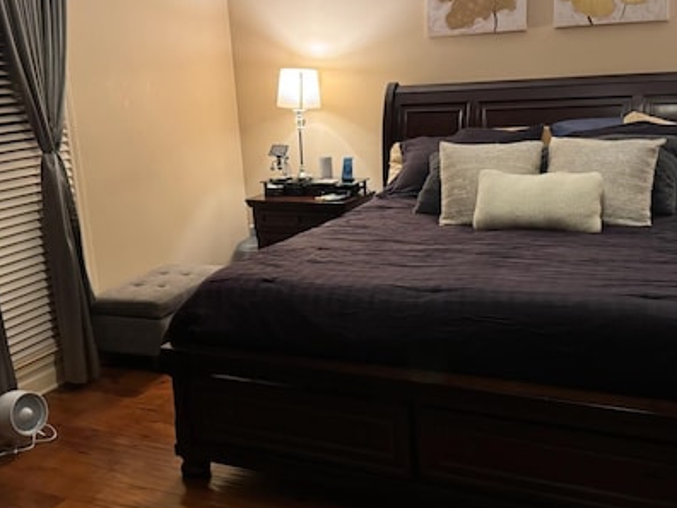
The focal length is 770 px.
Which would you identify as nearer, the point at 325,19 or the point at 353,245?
the point at 353,245

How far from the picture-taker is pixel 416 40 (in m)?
4.66

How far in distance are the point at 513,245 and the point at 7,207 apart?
2.37m

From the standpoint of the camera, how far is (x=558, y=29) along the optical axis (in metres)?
4.29

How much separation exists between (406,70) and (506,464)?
9.73 ft

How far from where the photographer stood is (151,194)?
4558 mm

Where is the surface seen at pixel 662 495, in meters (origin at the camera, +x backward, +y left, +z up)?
(-2.16, -0.92, -0.68)

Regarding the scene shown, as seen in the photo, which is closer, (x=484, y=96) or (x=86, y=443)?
(x=86, y=443)

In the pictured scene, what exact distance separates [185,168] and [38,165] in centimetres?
115

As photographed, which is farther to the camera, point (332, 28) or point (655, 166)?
point (332, 28)

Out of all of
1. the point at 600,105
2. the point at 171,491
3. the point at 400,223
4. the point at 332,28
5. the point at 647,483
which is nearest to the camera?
the point at 647,483

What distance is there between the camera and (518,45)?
4401 millimetres

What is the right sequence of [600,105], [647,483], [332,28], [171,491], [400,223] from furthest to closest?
1. [332,28]
2. [600,105]
3. [400,223]
4. [171,491]
5. [647,483]

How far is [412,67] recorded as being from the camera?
4.71 m

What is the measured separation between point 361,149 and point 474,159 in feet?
5.14

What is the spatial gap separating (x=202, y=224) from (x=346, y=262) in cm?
245

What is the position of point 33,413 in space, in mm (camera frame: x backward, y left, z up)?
(-3325, 1292, -672)

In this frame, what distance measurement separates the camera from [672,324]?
210 cm

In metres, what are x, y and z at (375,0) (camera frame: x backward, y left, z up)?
(-4.71, -0.23, 1.57)

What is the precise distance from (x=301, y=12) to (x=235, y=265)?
262 centimetres

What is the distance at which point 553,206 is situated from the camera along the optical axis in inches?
121

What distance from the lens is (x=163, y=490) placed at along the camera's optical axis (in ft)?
9.56

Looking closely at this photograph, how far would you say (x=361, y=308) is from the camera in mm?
2499
